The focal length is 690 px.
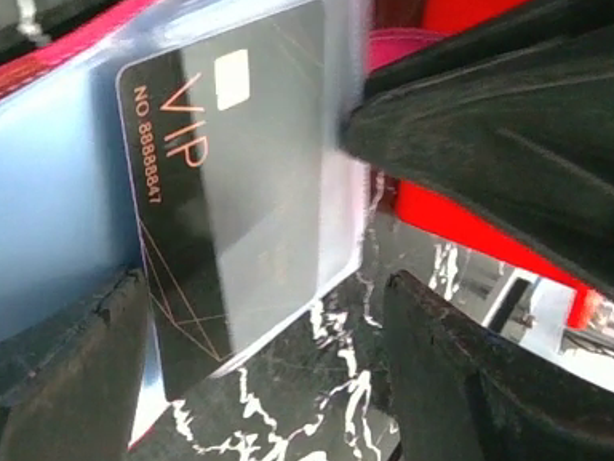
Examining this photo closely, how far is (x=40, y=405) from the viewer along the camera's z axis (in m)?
0.081

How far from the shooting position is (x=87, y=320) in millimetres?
107

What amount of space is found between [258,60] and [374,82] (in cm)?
4.4

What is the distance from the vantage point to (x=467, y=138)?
15.6 centimetres

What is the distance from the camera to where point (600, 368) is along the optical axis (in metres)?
0.780

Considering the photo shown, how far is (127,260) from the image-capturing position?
138mm

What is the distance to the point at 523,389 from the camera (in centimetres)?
8.4

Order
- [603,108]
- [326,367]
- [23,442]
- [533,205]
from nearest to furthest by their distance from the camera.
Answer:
[23,442] < [603,108] < [533,205] < [326,367]

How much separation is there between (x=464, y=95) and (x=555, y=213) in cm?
3.7

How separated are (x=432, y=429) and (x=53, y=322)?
60mm

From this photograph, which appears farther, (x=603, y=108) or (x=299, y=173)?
(x=299, y=173)

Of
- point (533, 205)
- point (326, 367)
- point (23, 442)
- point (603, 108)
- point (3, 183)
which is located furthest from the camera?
point (326, 367)

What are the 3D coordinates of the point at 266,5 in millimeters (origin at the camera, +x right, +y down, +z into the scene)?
(-8, -45, 136)

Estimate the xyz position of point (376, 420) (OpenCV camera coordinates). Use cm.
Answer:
(3.5, 9.5, 35.7)

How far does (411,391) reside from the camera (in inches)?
4.71

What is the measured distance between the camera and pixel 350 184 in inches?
7.31

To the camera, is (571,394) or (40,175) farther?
(40,175)

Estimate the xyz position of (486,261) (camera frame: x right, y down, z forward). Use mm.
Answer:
(107, 18, 420)

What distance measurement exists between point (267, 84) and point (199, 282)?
4.6 centimetres

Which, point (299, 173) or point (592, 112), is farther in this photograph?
point (299, 173)

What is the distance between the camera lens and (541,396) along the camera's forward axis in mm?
81

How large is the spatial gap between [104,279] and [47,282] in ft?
0.041

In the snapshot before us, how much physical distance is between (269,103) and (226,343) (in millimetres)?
61
